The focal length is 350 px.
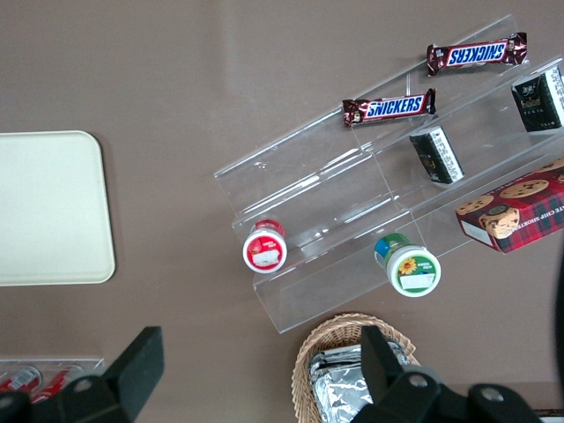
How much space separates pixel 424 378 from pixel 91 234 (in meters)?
0.612

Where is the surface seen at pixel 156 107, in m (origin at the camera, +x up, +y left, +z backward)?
(0.160, 0.206, -0.551)

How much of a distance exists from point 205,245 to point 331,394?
1.001 feet

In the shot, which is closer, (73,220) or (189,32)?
(189,32)

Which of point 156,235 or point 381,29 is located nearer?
point 381,29

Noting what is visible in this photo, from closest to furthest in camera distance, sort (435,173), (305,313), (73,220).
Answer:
1. (435,173)
2. (305,313)
3. (73,220)

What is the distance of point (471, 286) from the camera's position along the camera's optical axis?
1.971ft

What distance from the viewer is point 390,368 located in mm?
108

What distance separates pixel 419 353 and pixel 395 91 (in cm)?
45.7

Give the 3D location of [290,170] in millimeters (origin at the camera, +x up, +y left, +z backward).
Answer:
(62, -5, -565)

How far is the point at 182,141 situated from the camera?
559mm

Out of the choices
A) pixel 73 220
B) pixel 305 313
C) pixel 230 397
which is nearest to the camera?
pixel 305 313

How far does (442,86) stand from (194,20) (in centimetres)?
39.2

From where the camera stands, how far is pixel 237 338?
622 millimetres

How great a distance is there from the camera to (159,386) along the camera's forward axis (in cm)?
64.2

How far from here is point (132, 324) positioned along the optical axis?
62.3 centimetres

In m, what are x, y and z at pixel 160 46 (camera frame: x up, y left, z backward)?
(0.247, 0.192, -0.534)

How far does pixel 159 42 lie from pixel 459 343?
0.705 meters

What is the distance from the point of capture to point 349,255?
1.845 ft

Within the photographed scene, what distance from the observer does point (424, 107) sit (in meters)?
0.502

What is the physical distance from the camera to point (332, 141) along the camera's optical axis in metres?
0.556

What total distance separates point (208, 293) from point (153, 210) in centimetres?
17.0
